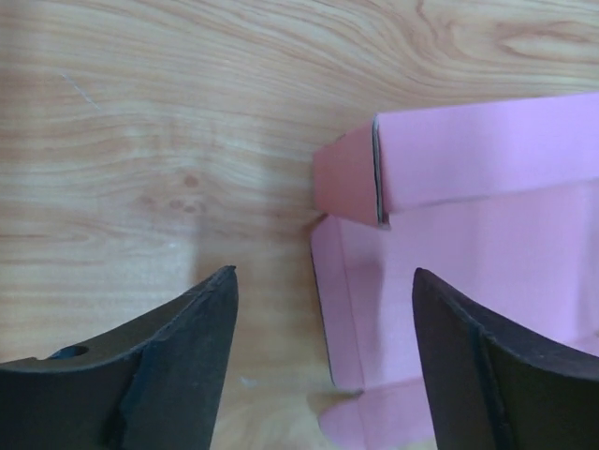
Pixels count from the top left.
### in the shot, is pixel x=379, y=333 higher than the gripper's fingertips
No.

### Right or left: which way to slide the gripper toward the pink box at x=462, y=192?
Right, as far as I can tell.

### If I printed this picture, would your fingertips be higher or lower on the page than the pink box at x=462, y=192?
The fingertips are lower in the picture.

